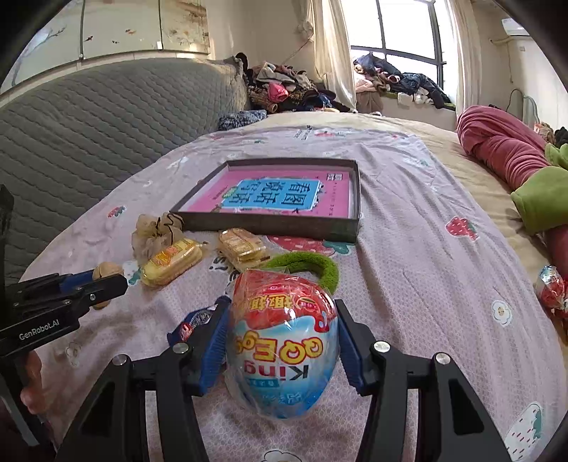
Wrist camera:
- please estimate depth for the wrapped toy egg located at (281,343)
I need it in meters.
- 0.076 meters from the camera.
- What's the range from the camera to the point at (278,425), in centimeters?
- Approximately 11.5 centimeters.
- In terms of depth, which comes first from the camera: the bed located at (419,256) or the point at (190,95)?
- The bed located at (419,256) is closer.
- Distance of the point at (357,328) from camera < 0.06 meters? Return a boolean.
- false
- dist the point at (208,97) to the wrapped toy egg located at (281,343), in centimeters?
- Roughly 143.3 centimeters in a straight line.
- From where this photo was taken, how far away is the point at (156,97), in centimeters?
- I'd say 70.8 centimeters.
